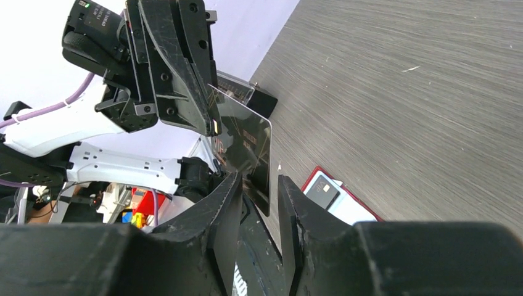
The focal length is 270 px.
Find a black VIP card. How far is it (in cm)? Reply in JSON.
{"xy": [322, 193], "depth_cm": 44.2}
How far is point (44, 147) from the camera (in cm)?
40.0
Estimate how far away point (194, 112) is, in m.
0.207
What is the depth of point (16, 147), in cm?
39.1
